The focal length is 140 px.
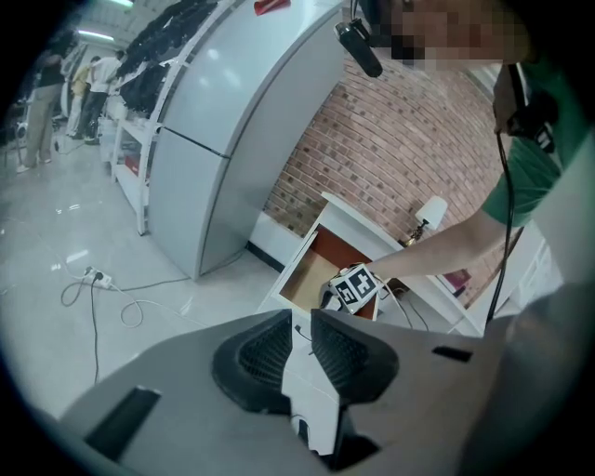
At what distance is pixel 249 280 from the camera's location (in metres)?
0.914

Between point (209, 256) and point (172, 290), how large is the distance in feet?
0.903

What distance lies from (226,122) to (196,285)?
31.10 inches

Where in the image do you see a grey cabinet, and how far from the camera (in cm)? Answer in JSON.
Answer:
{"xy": [232, 120], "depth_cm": 34.1}

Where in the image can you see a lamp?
(429,212)

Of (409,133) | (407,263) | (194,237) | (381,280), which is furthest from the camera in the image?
(409,133)

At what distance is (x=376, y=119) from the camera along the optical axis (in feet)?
2.212

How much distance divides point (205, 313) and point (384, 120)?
153.8cm

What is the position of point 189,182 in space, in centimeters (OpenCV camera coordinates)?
(-43.2, -21.9, 44.7)

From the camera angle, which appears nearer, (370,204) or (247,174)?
(247,174)

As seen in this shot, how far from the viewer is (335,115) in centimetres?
73.4

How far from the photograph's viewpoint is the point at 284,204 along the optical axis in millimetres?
1016

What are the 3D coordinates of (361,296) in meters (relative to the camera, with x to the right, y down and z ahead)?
(0.124, 0.116, 0.253)

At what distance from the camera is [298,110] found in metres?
0.555

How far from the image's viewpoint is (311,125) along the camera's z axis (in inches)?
31.12

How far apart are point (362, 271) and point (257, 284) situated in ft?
2.669

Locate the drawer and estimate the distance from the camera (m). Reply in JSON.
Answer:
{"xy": [302, 275], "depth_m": 0.469}

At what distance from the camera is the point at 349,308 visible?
29.3cm

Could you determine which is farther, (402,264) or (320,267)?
(320,267)

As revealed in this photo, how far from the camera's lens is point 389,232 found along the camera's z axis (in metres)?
0.879
